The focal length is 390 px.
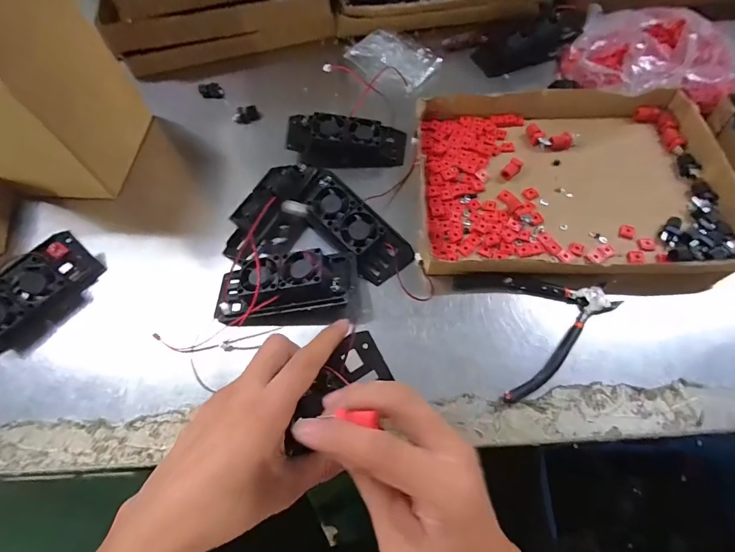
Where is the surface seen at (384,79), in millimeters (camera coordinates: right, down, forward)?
(22, -264, 521)

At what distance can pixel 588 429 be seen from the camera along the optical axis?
0.316 metres

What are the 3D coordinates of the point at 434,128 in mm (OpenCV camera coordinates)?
(82, -179, 470)

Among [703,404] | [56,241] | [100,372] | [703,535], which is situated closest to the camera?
[703,404]

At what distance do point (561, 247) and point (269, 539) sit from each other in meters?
0.483

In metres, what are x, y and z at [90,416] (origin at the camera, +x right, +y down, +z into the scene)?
(-0.242, 0.123, 0.338)

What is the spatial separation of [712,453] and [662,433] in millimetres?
640

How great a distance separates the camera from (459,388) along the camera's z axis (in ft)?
1.096

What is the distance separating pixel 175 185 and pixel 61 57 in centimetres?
19.3

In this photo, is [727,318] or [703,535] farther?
[703,535]

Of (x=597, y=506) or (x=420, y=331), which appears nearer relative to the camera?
(x=420, y=331)

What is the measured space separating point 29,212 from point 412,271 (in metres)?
0.449

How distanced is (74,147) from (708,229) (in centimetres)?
63.9

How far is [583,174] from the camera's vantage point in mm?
434

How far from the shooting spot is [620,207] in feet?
1.349

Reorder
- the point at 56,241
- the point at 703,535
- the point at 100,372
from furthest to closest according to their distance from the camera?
the point at 703,535 → the point at 56,241 → the point at 100,372

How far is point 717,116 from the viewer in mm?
443

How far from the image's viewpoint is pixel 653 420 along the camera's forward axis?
1.042ft

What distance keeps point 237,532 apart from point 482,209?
355mm

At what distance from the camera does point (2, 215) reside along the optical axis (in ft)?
1.411

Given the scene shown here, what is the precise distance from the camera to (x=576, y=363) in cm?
34.2

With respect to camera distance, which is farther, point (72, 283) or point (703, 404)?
point (72, 283)

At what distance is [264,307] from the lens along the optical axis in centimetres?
35.0
